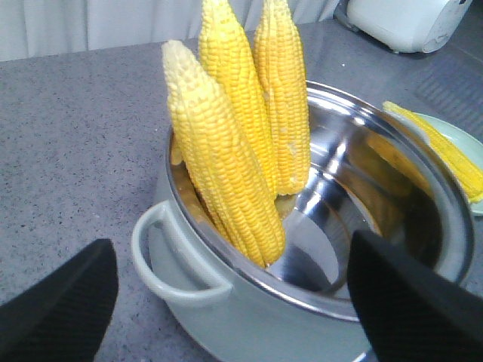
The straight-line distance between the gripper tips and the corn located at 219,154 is 13cm.
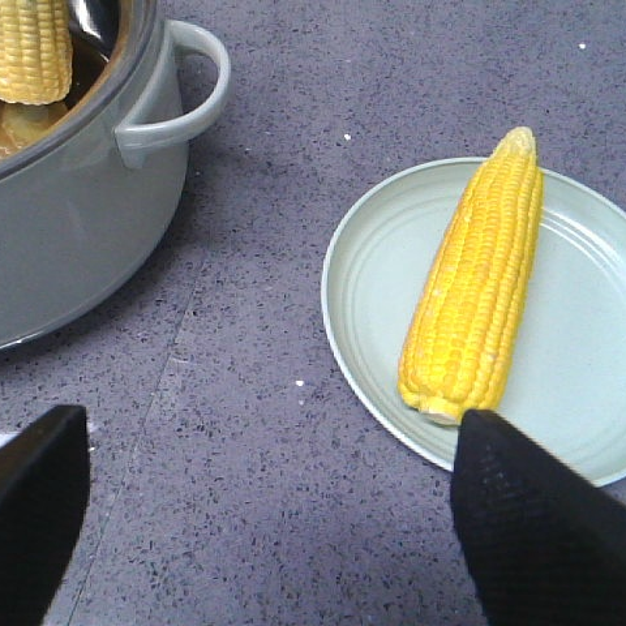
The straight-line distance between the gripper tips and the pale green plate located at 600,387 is 28cm.
